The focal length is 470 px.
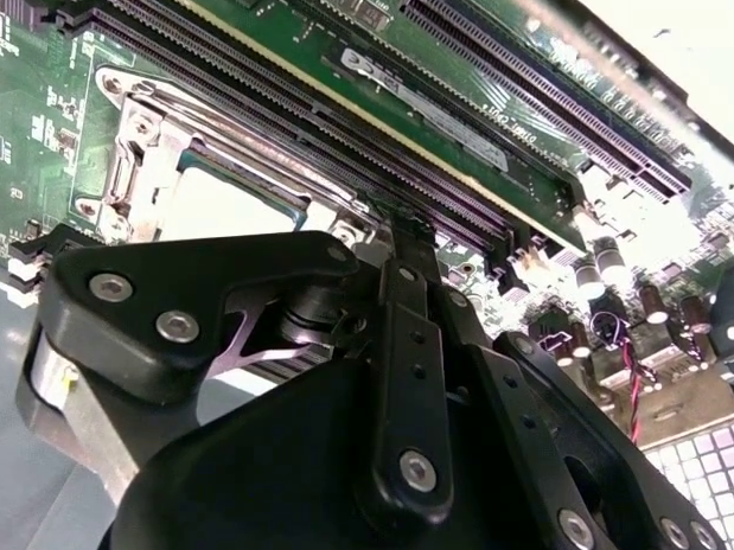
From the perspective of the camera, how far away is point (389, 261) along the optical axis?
0.12 metres

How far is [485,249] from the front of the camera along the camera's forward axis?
15.3cm

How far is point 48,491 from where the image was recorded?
17.1cm

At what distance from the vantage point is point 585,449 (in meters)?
0.10

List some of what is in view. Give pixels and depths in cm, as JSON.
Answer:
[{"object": "pale square", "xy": [227, 204], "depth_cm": 15.1}]

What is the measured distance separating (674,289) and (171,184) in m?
0.17

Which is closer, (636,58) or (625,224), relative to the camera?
(636,58)

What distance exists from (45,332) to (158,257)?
2.1cm

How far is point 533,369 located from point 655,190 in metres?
0.06

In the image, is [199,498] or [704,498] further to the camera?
[704,498]

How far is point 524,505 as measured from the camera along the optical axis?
0.217 feet

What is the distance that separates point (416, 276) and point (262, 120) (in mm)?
63

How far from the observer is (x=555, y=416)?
0.10 metres

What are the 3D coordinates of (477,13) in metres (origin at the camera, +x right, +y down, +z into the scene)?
(0.025, -0.060, 0.107)

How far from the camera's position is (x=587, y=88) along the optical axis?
11.7 cm

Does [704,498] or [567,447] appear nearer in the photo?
[567,447]

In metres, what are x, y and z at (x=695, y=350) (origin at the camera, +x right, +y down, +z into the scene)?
(0.114, 0.026, 0.162)

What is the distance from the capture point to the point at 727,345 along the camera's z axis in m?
0.16
